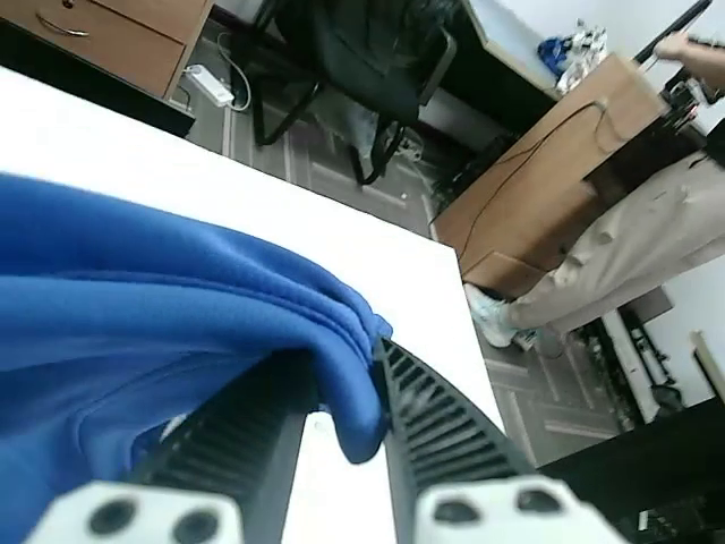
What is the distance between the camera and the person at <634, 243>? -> Approximately 1.508 m
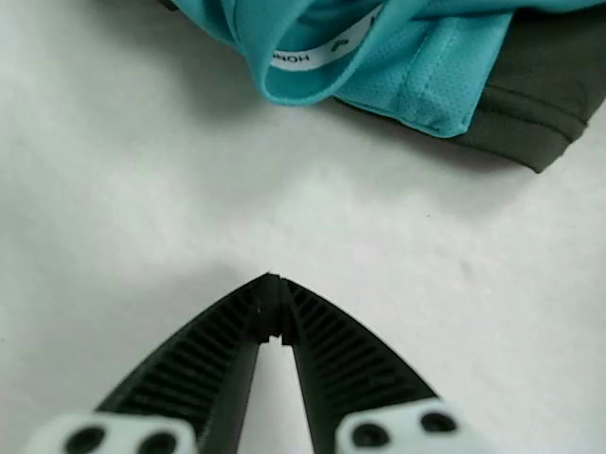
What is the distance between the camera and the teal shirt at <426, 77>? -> Approximately 0.161 m
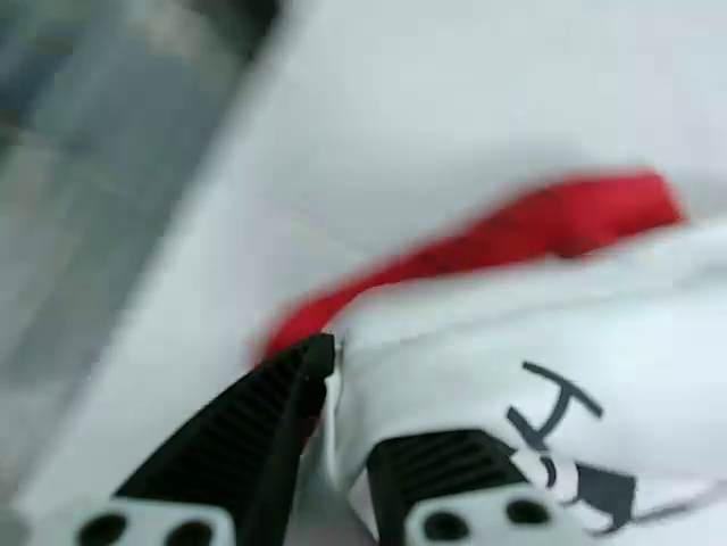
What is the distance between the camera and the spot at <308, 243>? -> Approximately 0.328 m
